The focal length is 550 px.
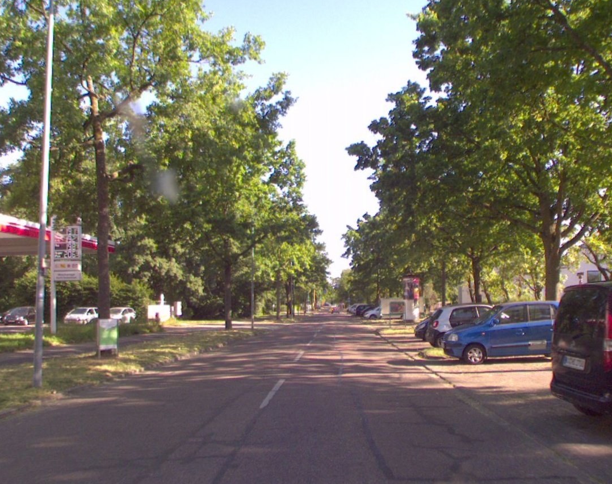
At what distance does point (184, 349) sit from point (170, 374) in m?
6.71

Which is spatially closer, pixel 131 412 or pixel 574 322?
pixel 574 322

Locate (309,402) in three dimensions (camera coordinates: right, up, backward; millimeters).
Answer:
(46, -2484, -8413)

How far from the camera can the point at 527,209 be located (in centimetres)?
2765

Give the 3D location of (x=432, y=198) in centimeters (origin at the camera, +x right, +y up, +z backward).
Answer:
(655, 212, -2863)

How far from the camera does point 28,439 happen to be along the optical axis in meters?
7.05

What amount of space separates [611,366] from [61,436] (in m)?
6.78

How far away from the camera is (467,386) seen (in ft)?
32.5

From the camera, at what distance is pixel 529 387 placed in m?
9.62

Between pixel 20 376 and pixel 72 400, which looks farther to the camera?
pixel 20 376

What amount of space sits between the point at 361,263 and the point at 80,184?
160 feet

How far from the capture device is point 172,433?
677 cm

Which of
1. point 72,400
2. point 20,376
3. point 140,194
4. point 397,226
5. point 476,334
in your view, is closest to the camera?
point 72,400

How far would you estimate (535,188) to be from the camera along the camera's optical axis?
23.6m

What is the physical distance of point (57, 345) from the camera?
23.0 meters

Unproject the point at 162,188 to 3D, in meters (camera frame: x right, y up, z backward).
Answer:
(-5.68, 2.01, -22.25)

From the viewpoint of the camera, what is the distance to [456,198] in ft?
87.9

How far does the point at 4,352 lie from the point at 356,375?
46.2 feet

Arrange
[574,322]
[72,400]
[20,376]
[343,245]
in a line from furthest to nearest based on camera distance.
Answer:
1. [343,245]
2. [20,376]
3. [72,400]
4. [574,322]

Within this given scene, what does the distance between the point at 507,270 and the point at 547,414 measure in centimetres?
4240

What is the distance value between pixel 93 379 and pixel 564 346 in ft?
32.6

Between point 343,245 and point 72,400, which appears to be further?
point 343,245

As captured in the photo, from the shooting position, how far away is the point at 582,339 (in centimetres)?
640
